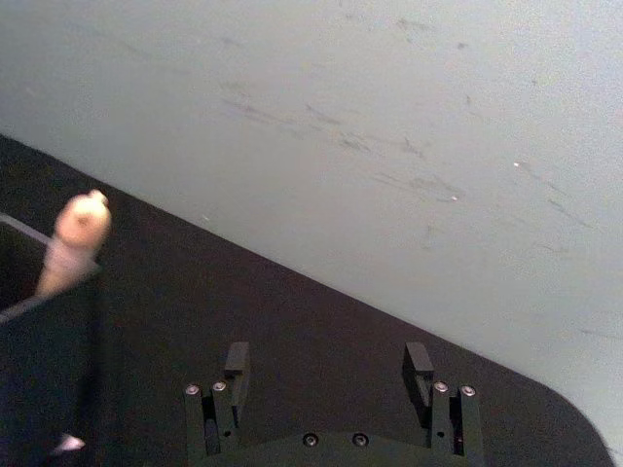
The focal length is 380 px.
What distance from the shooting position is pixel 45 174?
1.545ft

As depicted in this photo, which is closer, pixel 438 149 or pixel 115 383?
pixel 115 383

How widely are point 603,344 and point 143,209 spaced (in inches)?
20.96

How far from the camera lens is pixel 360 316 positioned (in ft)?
1.364

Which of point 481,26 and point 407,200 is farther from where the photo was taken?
point 407,200

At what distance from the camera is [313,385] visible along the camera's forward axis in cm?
33.3

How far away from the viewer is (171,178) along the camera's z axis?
480 millimetres

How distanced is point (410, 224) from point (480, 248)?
0.075 meters

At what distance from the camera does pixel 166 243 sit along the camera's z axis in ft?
1.404

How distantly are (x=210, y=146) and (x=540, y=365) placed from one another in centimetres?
44.9

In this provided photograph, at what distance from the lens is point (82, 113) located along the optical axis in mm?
489

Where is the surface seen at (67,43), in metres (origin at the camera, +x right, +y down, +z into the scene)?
(-0.294, -0.232, 0.461)

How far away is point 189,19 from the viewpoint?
40.5 centimetres

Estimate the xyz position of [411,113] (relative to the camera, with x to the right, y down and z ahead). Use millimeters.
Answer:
(99, -117, 371)

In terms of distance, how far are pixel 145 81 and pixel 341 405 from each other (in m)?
0.411

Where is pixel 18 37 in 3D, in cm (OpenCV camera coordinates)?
(-36.6, -24.7, 47.9)

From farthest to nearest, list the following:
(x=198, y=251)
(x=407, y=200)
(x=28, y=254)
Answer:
1. (x=198, y=251)
2. (x=407, y=200)
3. (x=28, y=254)

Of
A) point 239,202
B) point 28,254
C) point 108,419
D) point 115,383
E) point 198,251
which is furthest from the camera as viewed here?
point 239,202

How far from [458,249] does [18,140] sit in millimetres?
602

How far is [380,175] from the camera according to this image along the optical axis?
0.401 meters

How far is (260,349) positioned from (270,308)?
52 millimetres

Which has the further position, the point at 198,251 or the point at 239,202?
the point at 239,202

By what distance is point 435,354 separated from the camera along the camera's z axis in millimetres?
402
